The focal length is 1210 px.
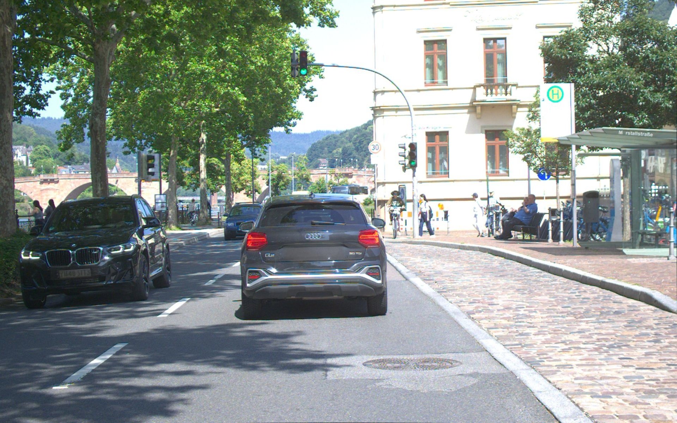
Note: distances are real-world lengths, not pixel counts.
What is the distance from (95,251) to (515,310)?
690cm

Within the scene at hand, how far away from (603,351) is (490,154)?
4427 centimetres

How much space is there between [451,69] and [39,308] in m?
38.4

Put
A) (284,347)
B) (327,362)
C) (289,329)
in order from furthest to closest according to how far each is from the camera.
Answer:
(289,329) → (284,347) → (327,362)

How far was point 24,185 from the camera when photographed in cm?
2553

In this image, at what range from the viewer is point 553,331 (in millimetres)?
12377

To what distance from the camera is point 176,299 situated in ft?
60.8

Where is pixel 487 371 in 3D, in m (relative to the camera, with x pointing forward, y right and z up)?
(10.05, 1.26, -1.36)

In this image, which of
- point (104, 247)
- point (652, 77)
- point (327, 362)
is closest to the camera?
point (327, 362)

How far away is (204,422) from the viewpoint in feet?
26.5

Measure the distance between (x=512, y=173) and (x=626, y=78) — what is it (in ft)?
86.4

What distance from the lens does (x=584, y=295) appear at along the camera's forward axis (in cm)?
1633

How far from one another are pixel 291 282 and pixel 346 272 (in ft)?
2.08

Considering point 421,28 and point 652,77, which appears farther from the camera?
point 421,28

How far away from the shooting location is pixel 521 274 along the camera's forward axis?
67.9ft

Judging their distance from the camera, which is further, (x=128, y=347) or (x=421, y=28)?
(x=421, y=28)

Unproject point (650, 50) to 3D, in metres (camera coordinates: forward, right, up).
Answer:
(29.10, 7.57, 3.76)

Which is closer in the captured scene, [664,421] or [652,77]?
[664,421]

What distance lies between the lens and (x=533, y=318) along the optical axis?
1386 cm

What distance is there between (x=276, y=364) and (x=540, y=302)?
19.0 ft

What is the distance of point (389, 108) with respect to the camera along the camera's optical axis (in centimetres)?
5529

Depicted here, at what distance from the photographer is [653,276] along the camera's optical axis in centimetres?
1749

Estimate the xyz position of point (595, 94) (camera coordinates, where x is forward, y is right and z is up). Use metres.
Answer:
(29.56, 6.33, 2.73)
